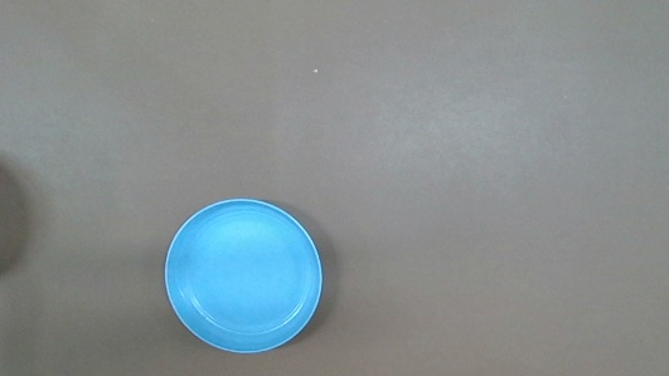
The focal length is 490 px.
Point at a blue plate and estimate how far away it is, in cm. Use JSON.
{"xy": [241, 265], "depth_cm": 62.3}
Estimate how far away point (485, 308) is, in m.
0.637
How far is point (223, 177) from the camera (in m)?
0.616
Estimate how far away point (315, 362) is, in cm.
64.6
